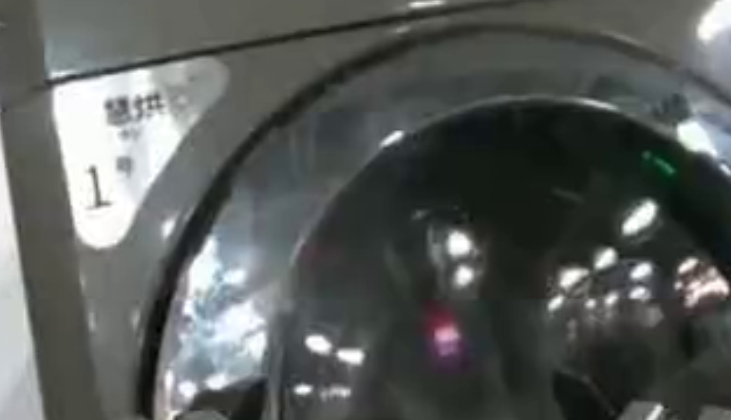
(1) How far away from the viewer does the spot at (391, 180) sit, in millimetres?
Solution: 528 mm
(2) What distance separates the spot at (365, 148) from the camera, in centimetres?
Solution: 52.1 cm
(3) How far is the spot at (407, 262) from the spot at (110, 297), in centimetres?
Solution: 19.5 cm
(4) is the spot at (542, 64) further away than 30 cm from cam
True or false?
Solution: true
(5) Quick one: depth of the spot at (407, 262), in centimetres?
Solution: 53.4 cm
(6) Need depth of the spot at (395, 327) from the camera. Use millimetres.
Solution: 520 mm
